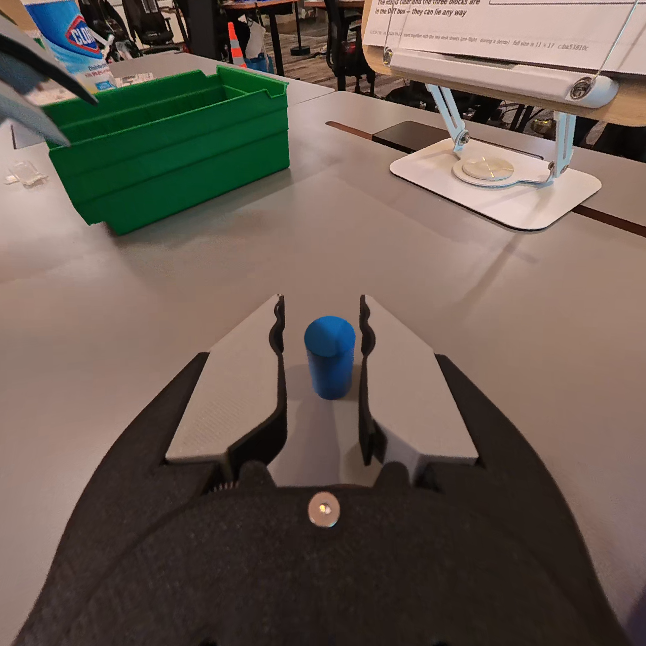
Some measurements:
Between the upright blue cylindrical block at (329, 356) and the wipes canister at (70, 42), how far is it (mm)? 821
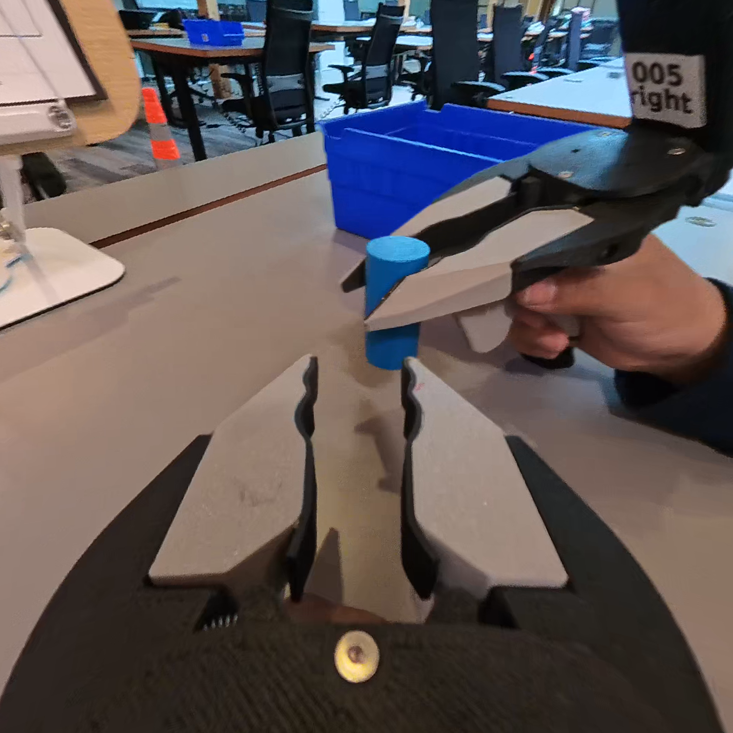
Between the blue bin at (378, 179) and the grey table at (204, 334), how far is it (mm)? 226
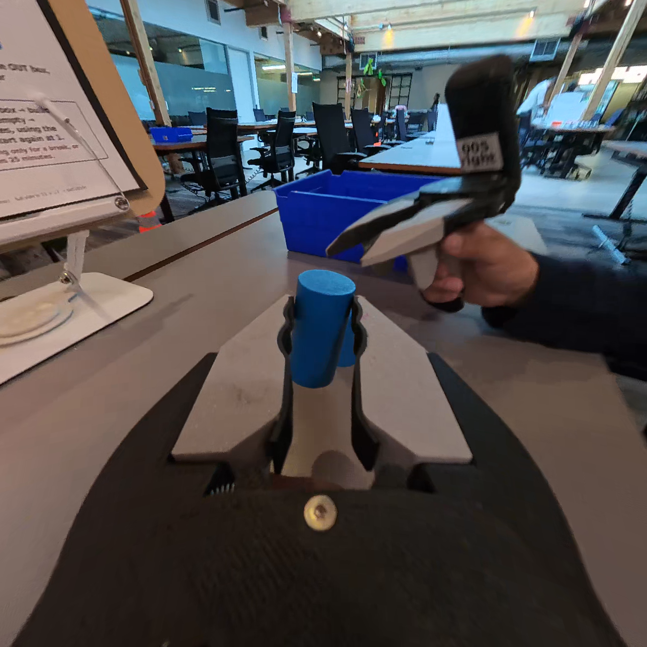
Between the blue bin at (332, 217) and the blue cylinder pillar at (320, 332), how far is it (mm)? 317
